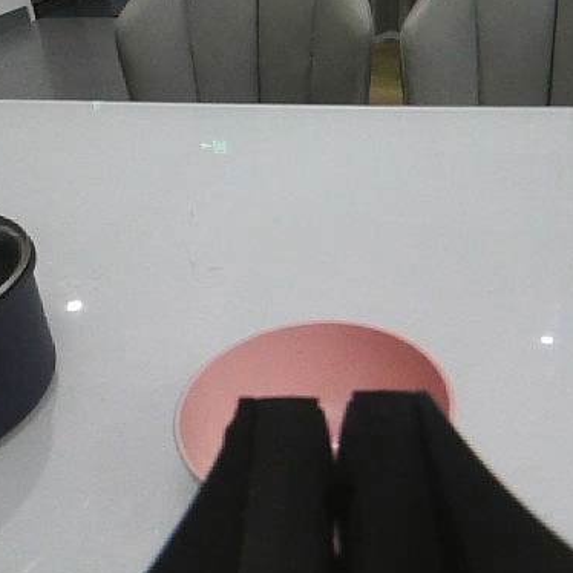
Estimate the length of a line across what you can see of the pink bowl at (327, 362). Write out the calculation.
True span ≈ 13.7 cm
Opposite edges: (176, 418), (433, 359)
Span in the image = √((433 − 176)² + (418 − 359)²) = 264 px
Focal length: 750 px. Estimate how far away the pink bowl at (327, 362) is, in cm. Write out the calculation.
Depth = focal length × true span ÷ span in the image = 750 × 13.7 ÷ 264 = 38.9 cm
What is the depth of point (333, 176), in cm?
74.7
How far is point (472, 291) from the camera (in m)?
0.551
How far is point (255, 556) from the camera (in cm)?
7.9
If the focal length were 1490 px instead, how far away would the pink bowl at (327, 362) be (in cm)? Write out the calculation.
Depth = focal length × true span ÷ span in the image = 1490 × 13.7 ÷ 264 = 77.3 cm
